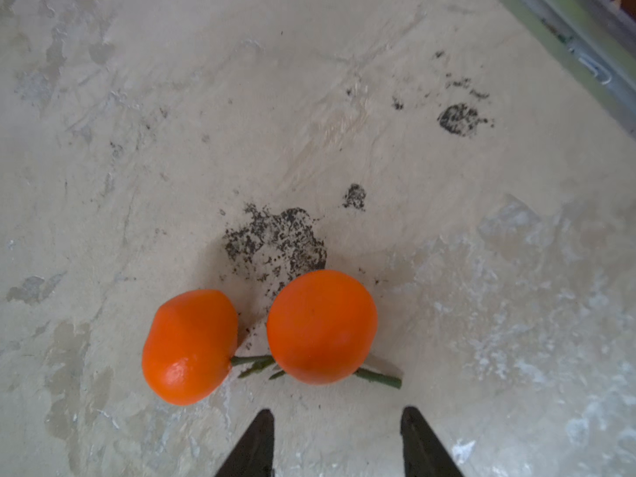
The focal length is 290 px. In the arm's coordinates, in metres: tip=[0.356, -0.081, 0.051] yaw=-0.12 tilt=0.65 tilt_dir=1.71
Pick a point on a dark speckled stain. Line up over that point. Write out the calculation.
Dark speckled stain: at (276, 250)
Spot straight below the gripper: (352, 394)
Error right in the picture ≈ -0.038 m
Error up in the picture ≈ 0.063 m
Picture right, in the arm's axes = (cos(yaw), sin(yaw)) = (cos(-0.12), sin(-0.12)) = (0.993, -0.120)
Picture up, in the arm's axes = (-sin(yaw), cos(yaw)) = (0.120, 0.993)
Move = error right * picture right + error up * picture up = -0.038 * (0.993, -0.120) + 0.063 * (0.120, 0.993) = (-0.030, 0.067) m
New position = tip + move = (0.356, -0.081) + (-0.030, 0.067) = (0.326, -0.014) m
Length of the move = sqrt((-0.030)^2 + 0.067^2) = 0.073 m
Lined up before moving (within 0.02 m)? 0.073 >= 0.02, so no
